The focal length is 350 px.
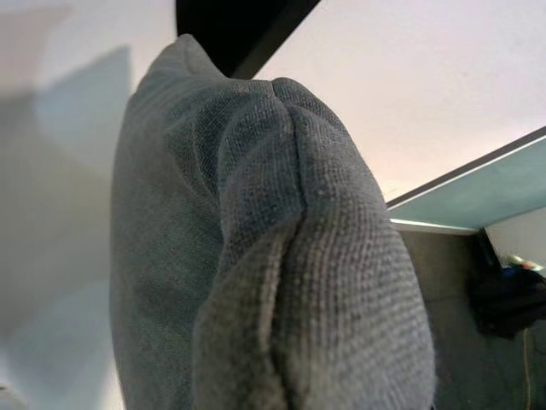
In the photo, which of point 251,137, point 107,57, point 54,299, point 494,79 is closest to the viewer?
point 251,137

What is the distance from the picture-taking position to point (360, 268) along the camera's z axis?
3.28 inches

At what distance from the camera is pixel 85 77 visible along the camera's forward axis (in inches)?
15.35

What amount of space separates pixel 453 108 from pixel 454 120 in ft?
0.191

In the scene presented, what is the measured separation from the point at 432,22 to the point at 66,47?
473mm

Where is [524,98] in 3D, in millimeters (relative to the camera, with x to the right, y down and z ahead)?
(567, -241, 793)

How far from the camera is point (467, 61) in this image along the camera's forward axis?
2.005 ft

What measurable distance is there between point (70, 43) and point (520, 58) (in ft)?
2.368

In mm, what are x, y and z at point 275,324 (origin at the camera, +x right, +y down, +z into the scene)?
(0, 20, 61)

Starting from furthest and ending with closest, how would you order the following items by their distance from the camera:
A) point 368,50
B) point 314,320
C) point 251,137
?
point 368,50, point 251,137, point 314,320

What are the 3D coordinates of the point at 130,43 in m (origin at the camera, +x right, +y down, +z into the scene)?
(-0.167, -0.189, 0.410)

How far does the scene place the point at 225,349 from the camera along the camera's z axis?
0.063 metres

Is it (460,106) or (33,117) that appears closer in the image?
(33,117)

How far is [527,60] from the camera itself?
2.133 feet

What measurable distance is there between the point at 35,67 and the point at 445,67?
0.605 m

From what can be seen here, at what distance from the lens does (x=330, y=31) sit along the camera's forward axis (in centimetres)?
47.3

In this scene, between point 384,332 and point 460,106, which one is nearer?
point 384,332

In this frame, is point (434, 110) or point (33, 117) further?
point (434, 110)

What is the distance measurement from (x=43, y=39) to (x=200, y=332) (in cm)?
37.9

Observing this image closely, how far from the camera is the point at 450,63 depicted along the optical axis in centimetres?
60.5

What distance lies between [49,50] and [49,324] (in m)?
0.260

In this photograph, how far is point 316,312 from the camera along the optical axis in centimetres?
6.4

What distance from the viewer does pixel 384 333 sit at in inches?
3.13
